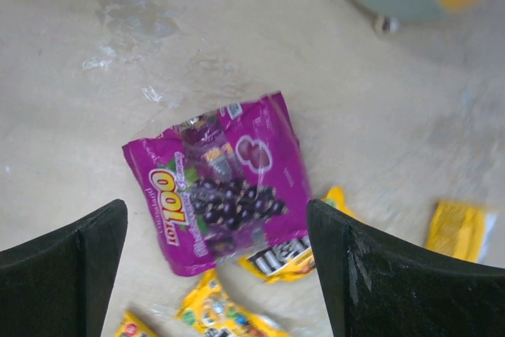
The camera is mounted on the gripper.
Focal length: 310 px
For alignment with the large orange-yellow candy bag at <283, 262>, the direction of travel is right.
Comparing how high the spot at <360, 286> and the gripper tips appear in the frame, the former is lower.
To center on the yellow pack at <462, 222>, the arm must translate right.
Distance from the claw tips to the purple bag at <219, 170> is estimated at 0.116m.
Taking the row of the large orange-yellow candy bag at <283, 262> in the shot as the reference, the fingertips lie above it.
